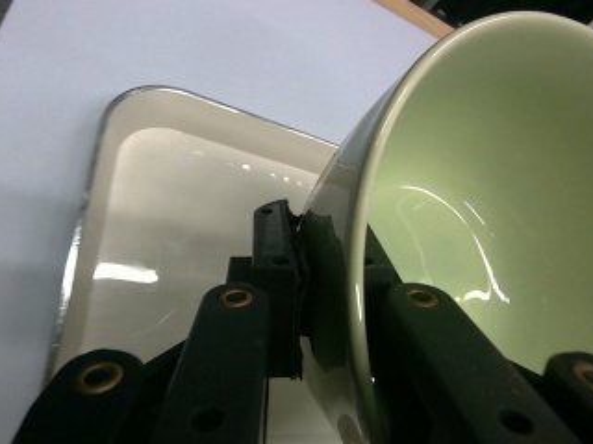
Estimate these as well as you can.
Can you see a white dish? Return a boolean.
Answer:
true
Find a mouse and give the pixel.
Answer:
I don't see any mouse in this image.
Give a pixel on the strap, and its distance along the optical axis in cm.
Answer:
The camera can't see the strap from here.
